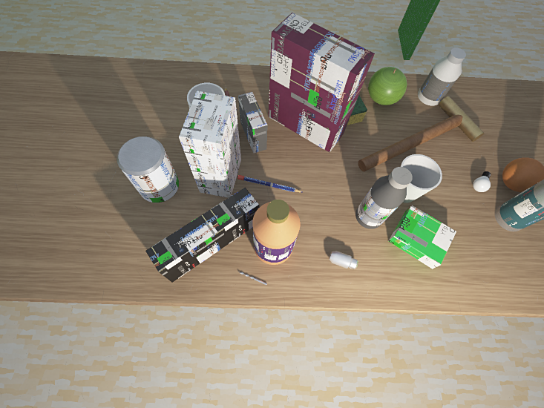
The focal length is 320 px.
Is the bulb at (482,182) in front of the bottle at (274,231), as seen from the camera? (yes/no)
no

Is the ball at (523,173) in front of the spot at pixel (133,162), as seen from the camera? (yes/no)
no

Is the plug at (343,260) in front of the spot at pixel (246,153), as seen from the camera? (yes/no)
yes

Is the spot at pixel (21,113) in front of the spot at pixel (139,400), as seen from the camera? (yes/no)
yes

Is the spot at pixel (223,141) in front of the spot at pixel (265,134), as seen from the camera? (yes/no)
yes

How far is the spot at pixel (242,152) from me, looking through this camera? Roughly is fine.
65cm from the camera.

